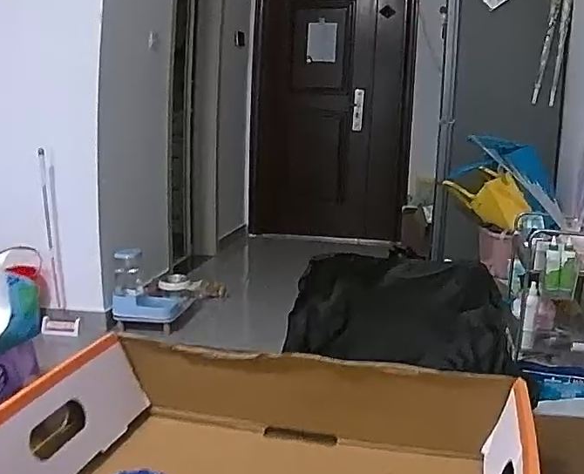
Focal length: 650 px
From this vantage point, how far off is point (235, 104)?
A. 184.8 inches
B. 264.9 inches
A. 184.8 inches

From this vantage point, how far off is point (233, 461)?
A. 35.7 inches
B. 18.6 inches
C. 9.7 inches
B. 18.6 inches

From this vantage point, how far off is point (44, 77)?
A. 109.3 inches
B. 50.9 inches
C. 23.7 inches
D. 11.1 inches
A. 109.3 inches

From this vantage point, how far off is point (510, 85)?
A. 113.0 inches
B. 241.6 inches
A. 113.0 inches

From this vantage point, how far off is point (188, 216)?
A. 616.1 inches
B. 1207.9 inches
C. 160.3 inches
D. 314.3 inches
C. 160.3 inches

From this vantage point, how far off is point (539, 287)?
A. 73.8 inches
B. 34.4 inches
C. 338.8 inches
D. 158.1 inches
A. 73.8 inches

